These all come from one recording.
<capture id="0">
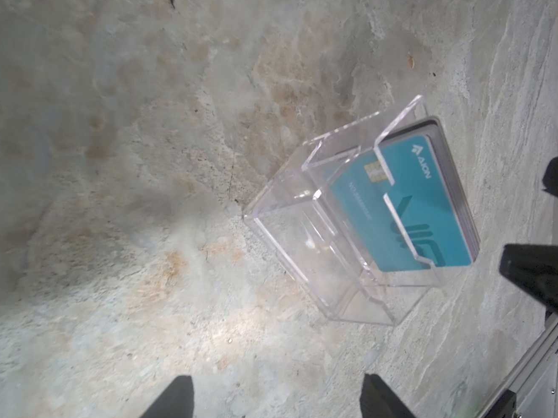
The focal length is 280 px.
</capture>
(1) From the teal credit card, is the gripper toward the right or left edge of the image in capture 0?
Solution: left
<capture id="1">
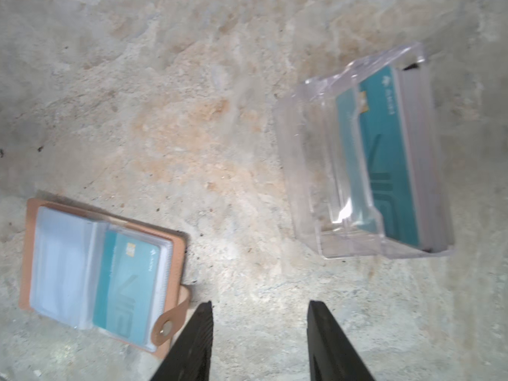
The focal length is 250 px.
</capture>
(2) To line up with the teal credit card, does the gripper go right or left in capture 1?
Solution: left
